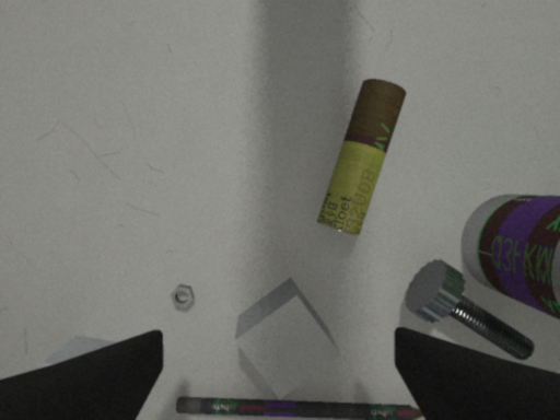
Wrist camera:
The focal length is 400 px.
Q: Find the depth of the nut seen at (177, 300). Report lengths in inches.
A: 7.6
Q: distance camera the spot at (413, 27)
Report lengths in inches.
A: 7.7
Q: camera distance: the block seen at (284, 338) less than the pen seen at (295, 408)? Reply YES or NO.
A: YES.
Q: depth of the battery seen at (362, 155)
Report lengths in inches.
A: 7.0
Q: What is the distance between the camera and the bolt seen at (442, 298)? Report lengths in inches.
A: 6.9
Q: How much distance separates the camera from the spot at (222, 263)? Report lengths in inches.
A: 7.8
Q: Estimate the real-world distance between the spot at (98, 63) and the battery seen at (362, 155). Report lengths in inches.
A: 5.2
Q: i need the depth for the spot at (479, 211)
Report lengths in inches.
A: 7.8
